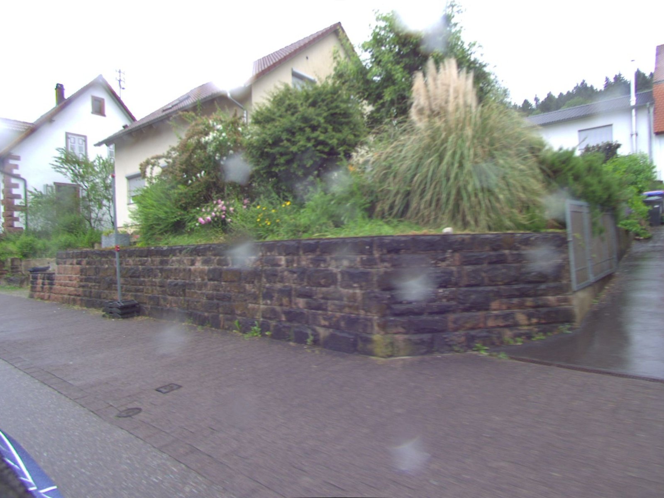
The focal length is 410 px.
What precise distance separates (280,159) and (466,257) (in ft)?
13.1

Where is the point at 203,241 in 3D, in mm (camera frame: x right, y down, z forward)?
(-2674, -150, 8719)

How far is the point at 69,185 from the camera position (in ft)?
78.6

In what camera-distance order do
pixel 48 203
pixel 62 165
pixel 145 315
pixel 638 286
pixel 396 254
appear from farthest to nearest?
1. pixel 62 165
2. pixel 48 203
3. pixel 145 315
4. pixel 638 286
5. pixel 396 254

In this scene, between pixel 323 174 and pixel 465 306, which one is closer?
pixel 465 306

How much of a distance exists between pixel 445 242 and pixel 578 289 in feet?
6.42

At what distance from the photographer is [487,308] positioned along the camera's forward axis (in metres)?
5.18

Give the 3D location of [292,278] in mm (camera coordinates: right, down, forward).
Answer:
(-561, 413, 5982)

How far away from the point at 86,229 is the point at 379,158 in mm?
19476

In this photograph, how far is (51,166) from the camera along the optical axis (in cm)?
2333

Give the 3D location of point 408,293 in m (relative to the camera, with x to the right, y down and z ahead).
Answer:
(0.94, 0.53, 5.01)

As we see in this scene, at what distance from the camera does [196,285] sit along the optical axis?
7519 mm

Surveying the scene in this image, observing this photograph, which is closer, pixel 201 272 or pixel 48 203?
pixel 201 272

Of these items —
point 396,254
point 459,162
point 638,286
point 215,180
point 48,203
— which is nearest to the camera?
point 396,254

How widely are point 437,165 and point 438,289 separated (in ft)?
6.87

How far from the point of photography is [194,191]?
32.3ft

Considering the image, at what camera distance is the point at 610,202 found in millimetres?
6844

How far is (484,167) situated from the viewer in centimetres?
624

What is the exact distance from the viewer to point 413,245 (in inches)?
201

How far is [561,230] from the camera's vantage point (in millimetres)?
5584

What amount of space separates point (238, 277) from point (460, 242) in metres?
3.55

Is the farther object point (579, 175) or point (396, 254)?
point (579, 175)

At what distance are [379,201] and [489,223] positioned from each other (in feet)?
5.42
